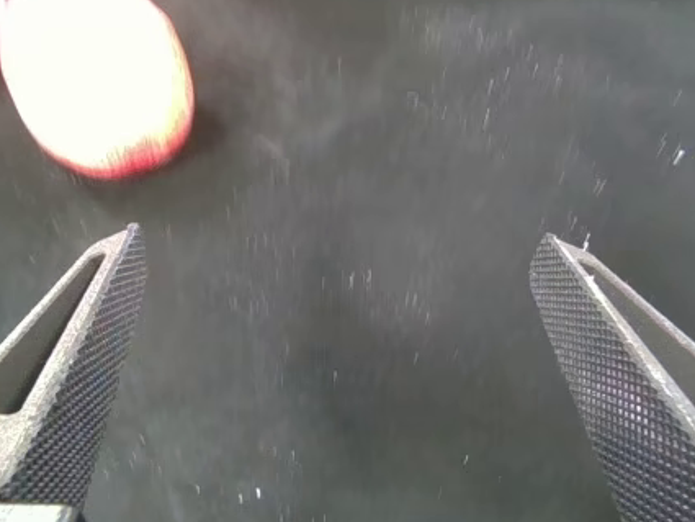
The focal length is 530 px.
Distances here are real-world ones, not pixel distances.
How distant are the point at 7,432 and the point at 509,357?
17.2cm

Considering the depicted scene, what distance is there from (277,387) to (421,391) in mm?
52

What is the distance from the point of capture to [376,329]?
0.20 m

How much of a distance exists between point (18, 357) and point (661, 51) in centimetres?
31.0

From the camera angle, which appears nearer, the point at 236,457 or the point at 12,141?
the point at 236,457

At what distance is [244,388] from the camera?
18.9 centimetres

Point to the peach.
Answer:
(98, 74)

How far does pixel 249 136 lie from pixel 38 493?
7.43 inches

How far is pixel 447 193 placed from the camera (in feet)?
0.76

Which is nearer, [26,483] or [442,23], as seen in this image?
[26,483]

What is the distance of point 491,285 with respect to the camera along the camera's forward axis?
0.21 meters

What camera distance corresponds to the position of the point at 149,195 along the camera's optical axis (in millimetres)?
219

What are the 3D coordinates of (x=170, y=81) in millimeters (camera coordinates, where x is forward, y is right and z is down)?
(194, -66, -67)

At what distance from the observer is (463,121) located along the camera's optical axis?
0.25m

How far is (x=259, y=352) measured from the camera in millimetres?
195

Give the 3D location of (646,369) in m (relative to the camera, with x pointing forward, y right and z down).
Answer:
(0.093, 0.050, 0.018)

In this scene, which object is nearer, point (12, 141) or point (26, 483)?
point (26, 483)

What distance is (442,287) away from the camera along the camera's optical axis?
0.699ft
